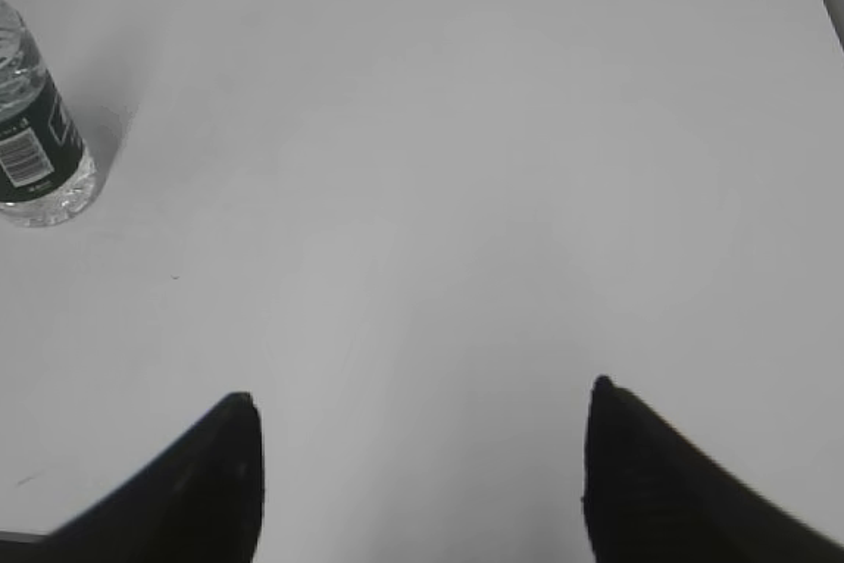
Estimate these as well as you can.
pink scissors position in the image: no pink scissors in view
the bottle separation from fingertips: 0.327m
